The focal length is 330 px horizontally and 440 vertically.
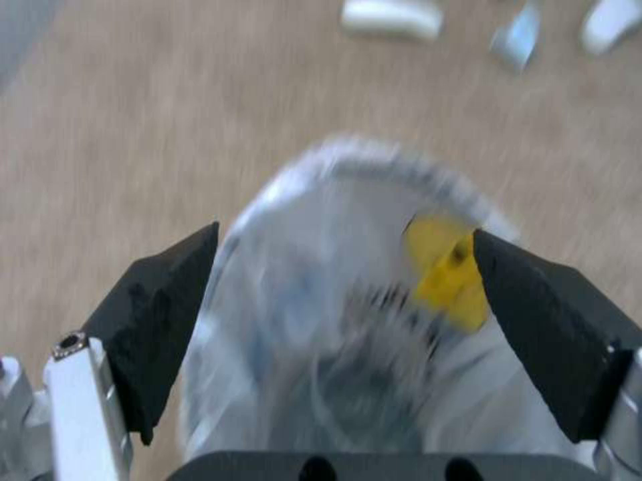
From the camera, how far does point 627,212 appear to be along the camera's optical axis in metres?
0.584

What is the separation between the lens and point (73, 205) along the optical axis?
58.7 centimetres

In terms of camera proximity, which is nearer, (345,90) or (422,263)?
(422,263)

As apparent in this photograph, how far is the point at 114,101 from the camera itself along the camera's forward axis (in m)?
0.712

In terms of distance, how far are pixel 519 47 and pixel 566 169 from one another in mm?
267

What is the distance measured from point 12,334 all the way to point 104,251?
14.8 centimetres

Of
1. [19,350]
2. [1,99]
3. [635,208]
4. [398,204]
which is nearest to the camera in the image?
[398,204]

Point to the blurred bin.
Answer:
(348, 321)

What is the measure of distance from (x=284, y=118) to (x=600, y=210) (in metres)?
0.617

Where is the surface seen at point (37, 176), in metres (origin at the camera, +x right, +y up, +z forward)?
(-0.546, 0.095, 0.617)

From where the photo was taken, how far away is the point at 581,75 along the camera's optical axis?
0.759 meters

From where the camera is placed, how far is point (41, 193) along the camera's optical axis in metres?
0.599

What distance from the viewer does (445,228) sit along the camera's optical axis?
0.288m

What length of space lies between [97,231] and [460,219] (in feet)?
1.915

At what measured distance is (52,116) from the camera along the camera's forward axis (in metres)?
0.691

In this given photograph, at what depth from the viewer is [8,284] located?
20.21 inches

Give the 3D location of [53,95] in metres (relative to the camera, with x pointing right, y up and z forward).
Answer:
(-0.603, 0.248, 0.721)

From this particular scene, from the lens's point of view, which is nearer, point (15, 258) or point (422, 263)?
point (422, 263)
